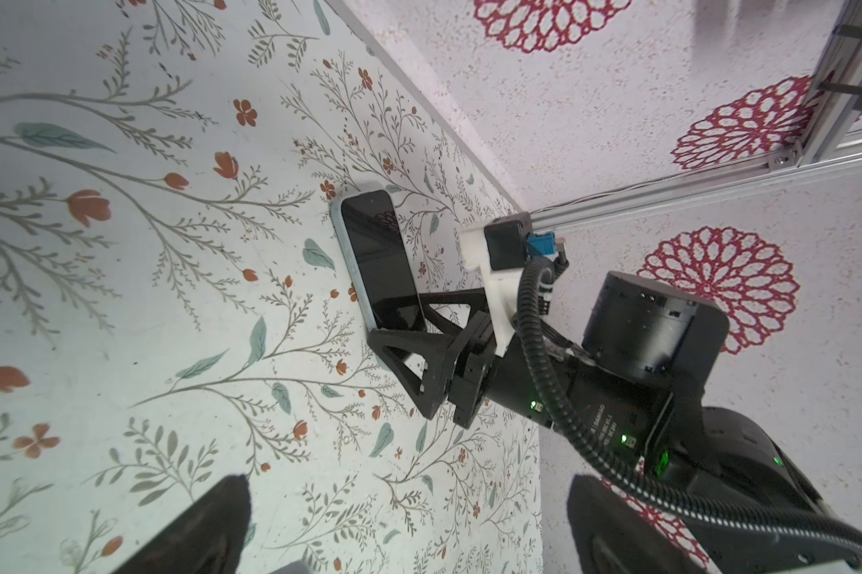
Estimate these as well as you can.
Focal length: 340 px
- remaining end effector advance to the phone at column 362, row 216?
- Something like 23.1 centimeters.
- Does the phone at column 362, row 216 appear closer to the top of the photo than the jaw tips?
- Yes.
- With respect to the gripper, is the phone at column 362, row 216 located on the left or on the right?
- Left, no doubt.
